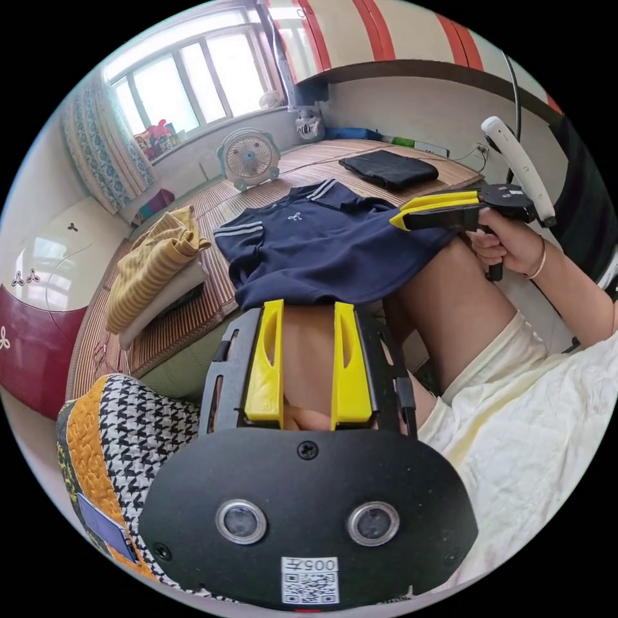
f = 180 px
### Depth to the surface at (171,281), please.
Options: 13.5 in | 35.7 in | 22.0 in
13.5 in

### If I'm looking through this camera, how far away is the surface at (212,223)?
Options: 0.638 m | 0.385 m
0.638 m

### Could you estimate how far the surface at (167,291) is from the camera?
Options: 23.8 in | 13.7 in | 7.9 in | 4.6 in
13.7 in

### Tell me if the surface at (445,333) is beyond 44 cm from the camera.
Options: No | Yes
No

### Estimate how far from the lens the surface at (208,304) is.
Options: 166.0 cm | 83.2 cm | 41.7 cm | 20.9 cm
41.7 cm

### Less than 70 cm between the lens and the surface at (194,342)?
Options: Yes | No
Yes

